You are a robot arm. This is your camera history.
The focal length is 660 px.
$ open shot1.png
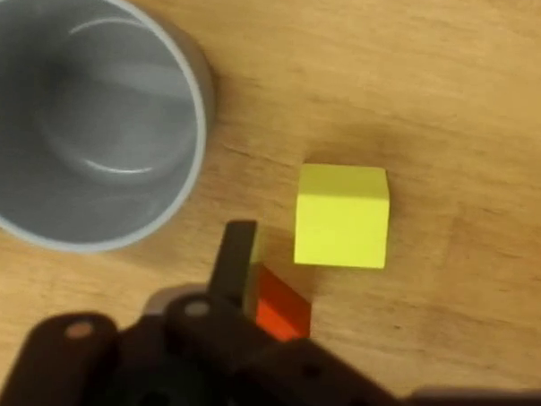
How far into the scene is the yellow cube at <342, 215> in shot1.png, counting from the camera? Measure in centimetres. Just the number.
23.9
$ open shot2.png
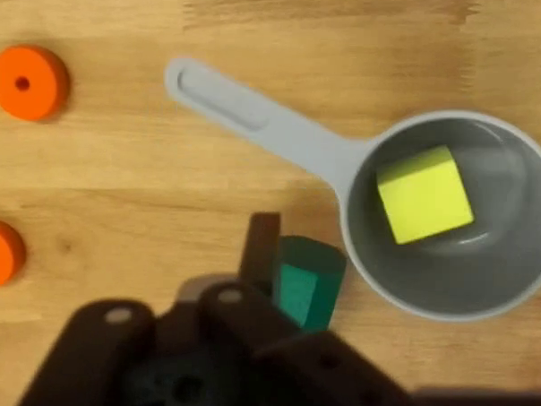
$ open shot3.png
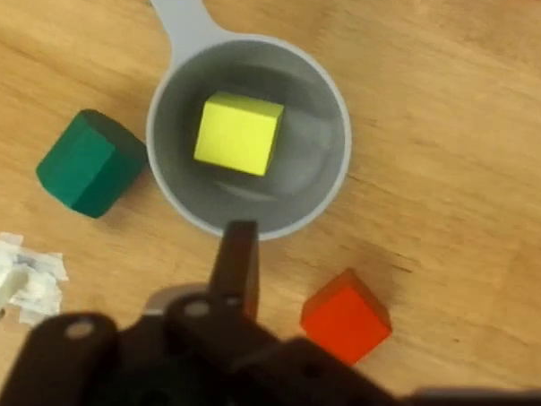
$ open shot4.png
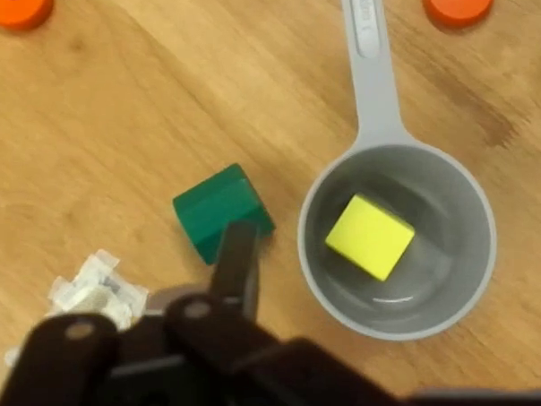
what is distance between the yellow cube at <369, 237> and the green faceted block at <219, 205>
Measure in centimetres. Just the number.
7.2
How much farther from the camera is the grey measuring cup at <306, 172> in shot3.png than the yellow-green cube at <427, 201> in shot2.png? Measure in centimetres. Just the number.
4.9
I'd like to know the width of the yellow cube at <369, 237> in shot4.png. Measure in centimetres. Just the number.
3.4
